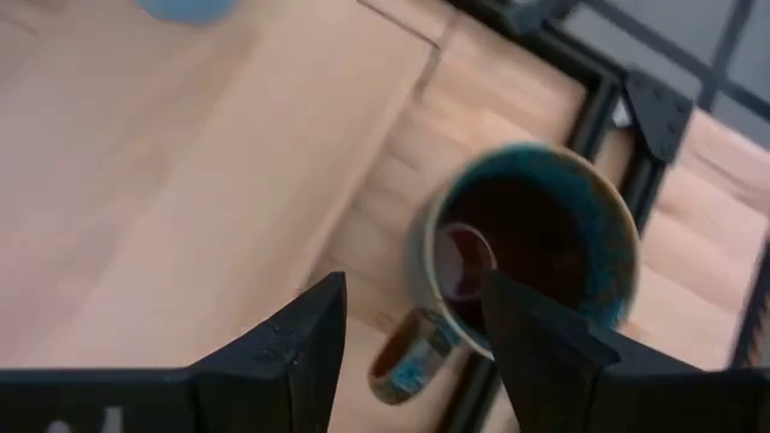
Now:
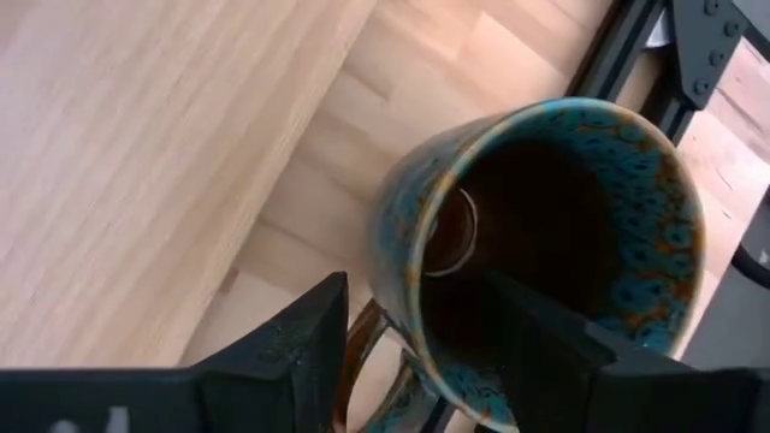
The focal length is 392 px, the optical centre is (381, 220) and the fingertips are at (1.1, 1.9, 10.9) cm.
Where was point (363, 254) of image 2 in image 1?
[402, 278]
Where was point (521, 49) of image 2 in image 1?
[518, 132]
